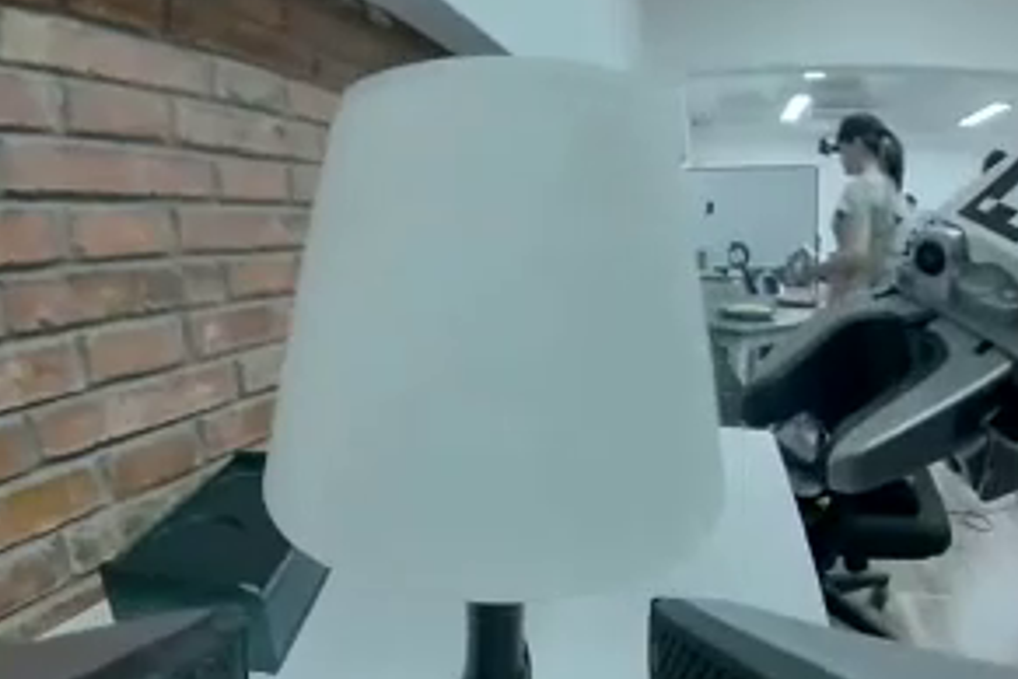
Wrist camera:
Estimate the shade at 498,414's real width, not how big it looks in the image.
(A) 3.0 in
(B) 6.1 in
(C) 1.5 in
B
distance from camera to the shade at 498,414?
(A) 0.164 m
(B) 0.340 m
A
